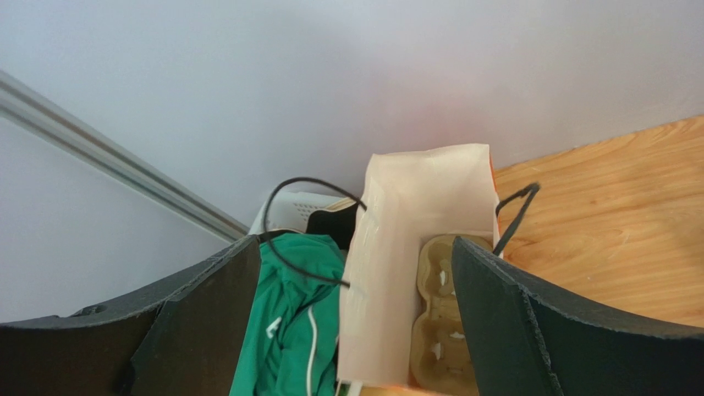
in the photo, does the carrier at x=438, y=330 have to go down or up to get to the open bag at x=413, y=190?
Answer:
up
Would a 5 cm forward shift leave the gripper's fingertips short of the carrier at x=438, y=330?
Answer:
yep
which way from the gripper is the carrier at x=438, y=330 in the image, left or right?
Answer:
right
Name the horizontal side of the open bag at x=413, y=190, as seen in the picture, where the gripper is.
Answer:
left
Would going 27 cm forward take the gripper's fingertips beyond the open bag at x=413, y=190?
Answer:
yep
